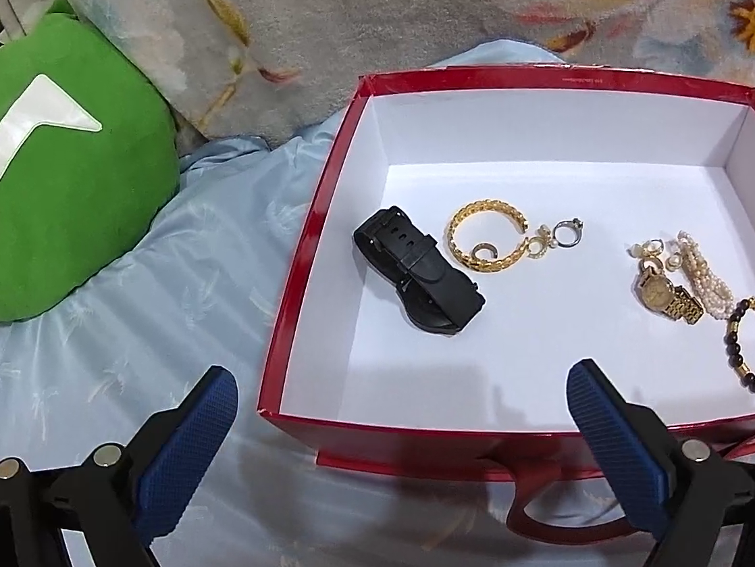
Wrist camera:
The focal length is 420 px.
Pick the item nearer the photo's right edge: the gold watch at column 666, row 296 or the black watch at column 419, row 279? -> the gold watch
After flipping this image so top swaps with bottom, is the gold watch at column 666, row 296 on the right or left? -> right
